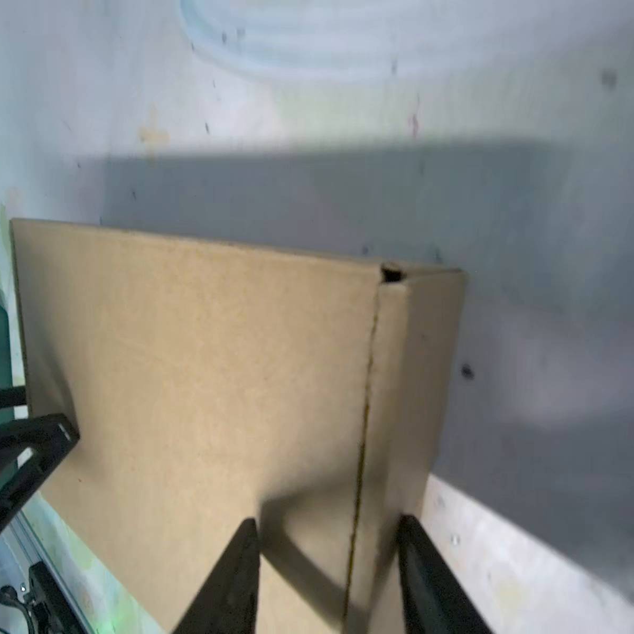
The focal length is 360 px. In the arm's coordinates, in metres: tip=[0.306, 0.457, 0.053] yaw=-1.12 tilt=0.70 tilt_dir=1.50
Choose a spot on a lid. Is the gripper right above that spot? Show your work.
Lid: pixel (192, 357)
Spot straight below the gripper: (319, 536)
Offset right in the picture ≈ -0.039 m
Offset up in the picture ≈ 0.042 m
Picture right, in the arm's axes = (cos(yaw), sin(yaw)) = (cos(-1.12), sin(-1.12)) = (0.436, -0.900)
Picture up, in the arm's axes = (-sin(yaw), cos(yaw)) = (0.900, 0.436)
Move = offset right × picture right + offset up × picture up = -0.039 × (0.436, -0.900) + 0.042 × (0.900, 0.436) = (0.021, 0.053) m
Target = tip + move = (0.306, 0.457) + (0.021, 0.053) = (0.327, 0.510) m
Distance to move = √(0.021² + 0.053²) = 0.057 m
Lined up (within 0.02 m)? 0.057 ≥ 0.02, so no
